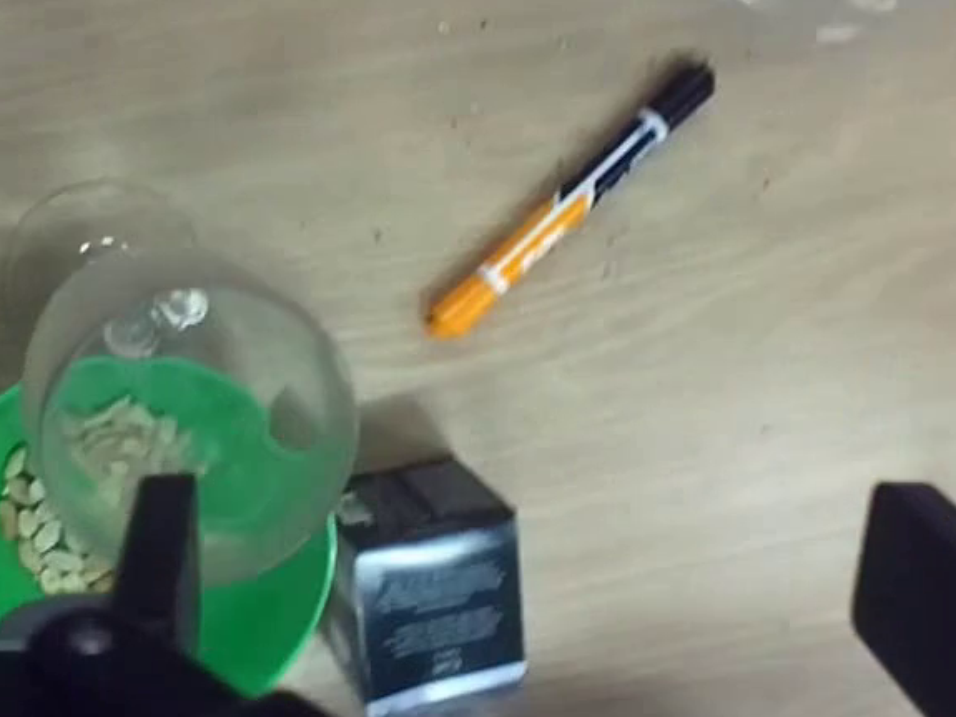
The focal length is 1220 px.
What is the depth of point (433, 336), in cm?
52.8
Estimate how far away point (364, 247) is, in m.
0.509
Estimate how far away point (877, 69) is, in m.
0.548
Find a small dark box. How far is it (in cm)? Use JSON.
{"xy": [424, 627], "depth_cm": 48.5}
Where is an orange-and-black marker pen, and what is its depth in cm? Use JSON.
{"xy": [690, 82], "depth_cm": 51.4}
